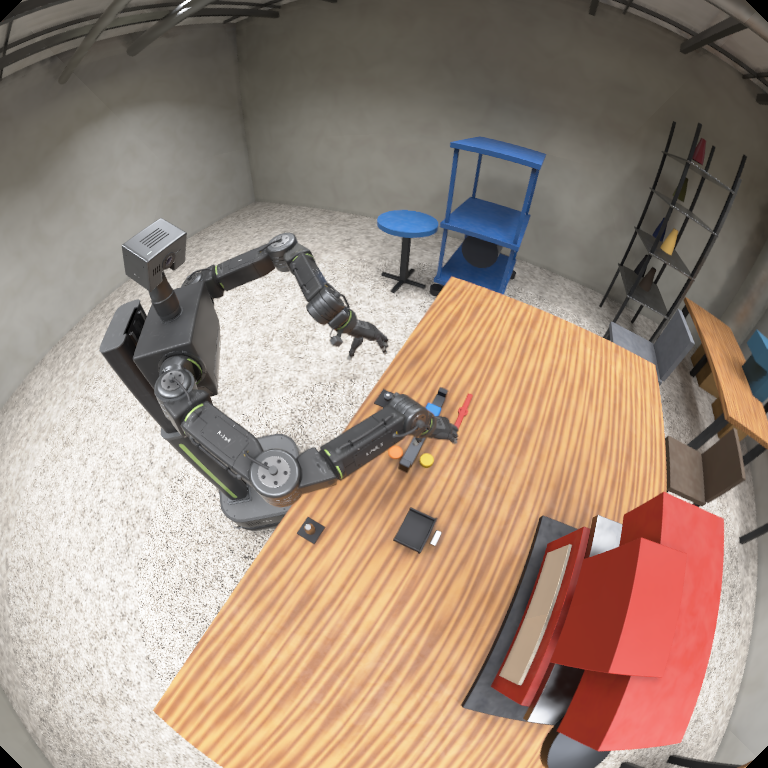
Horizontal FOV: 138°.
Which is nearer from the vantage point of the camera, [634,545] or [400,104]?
[634,545]

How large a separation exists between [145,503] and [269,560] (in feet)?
4.629

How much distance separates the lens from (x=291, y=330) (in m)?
2.440

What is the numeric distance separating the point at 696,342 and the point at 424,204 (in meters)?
3.926

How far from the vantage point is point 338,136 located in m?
3.159

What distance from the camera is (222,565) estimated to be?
1339 mm

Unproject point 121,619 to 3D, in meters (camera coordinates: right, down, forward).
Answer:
(-1.505, 1.350, 1.006)

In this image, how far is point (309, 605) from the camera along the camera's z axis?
67.1 centimetres

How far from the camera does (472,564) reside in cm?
75.1

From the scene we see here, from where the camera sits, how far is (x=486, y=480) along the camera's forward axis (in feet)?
2.989

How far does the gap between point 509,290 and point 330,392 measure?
2.065 meters

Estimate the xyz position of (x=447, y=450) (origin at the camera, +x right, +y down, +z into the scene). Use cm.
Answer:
(20.0, 21.0, 97.5)

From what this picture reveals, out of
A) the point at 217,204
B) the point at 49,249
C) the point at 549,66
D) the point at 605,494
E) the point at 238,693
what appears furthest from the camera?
the point at 217,204

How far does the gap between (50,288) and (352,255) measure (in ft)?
12.077

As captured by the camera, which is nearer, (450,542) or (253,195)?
(450,542)

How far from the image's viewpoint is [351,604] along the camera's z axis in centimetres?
68.1

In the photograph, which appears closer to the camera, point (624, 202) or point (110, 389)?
point (110, 389)

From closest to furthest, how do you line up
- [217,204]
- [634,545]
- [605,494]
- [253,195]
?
[634,545] → [605,494] → [217,204] → [253,195]

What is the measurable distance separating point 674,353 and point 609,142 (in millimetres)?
2171

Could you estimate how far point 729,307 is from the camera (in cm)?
186.9

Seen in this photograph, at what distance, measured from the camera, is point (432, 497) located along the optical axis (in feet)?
2.880

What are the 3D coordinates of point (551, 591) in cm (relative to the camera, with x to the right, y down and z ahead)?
(39.3, 48.7, 56.2)

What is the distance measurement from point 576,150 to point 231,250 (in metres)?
4.024
